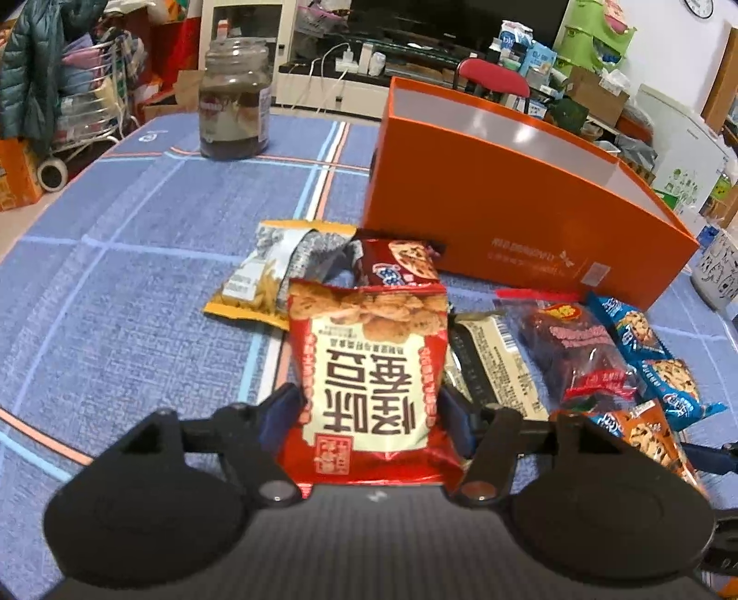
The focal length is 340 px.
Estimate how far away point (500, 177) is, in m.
0.19
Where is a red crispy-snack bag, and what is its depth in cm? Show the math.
Position in the image: (380, 261)
Edges: (352, 262), (432, 261)
Span in the image = √((432 - 352)² + (262 - 261)²) = 80 px
Actual span ≈ 4.8 cm
Depth = focal length · actual span / span in the image = 340 · 4.8 / 80 = 20.4 cm
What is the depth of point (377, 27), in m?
1.25
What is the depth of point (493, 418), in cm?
9.7
